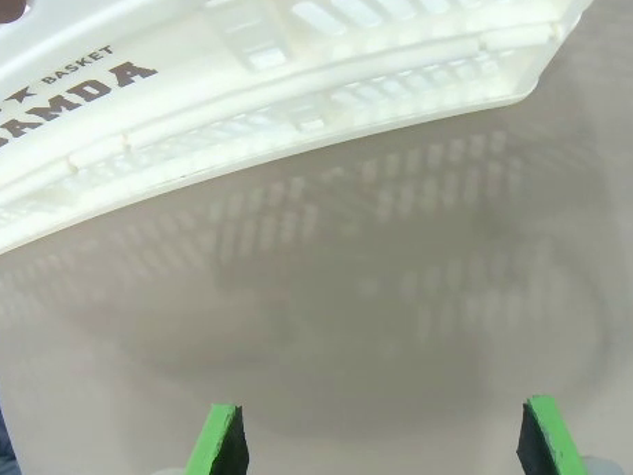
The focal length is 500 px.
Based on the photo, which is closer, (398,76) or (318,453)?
(398,76)

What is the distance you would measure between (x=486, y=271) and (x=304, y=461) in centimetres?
13.8

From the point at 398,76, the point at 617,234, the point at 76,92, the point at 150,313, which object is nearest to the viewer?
the point at 76,92

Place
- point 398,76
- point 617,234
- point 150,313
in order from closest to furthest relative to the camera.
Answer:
point 398,76 < point 617,234 < point 150,313

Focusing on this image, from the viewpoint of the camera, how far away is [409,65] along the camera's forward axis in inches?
6.32

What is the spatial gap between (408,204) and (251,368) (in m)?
0.118

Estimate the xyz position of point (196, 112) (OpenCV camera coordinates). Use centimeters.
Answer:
(-4.3, -4.5, 17.1)

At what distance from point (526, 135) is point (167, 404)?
24.3cm

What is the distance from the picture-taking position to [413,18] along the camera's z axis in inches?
5.57

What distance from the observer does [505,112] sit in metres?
0.240

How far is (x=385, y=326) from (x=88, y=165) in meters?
0.158

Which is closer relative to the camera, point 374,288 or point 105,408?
point 374,288

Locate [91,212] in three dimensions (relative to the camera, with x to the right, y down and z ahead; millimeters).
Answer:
(-130, -16, 269)

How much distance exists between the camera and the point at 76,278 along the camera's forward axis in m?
0.278

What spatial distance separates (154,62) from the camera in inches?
5.54

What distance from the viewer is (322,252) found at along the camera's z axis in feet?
0.828

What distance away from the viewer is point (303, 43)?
14.7cm

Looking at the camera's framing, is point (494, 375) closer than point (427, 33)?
No

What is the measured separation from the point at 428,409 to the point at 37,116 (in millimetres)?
218

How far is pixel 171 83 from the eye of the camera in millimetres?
156

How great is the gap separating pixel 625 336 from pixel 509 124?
5.01 inches

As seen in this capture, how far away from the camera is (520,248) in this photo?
0.235 meters

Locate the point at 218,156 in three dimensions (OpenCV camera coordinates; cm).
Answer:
(-4.9, -4.0, 24.2)
